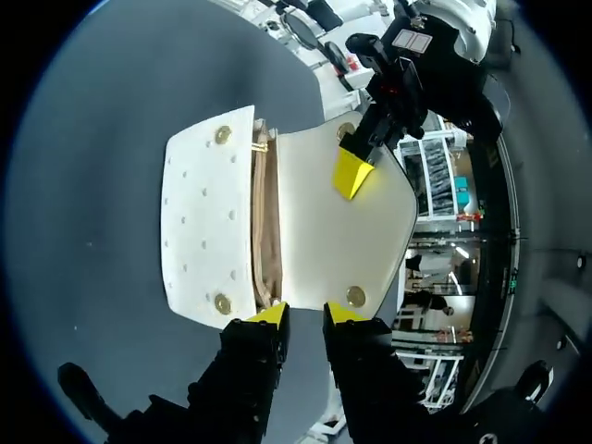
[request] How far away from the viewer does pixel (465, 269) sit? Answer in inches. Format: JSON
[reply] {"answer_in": 109.7}
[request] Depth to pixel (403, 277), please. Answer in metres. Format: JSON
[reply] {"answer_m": 1.707}
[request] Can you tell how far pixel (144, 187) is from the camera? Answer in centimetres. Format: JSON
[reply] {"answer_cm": 16.4}
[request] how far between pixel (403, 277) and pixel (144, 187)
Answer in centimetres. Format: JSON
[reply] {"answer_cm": 198.2}
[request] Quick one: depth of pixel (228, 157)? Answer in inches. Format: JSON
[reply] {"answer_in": 6.0}
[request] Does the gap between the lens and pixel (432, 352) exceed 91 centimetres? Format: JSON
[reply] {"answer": true}
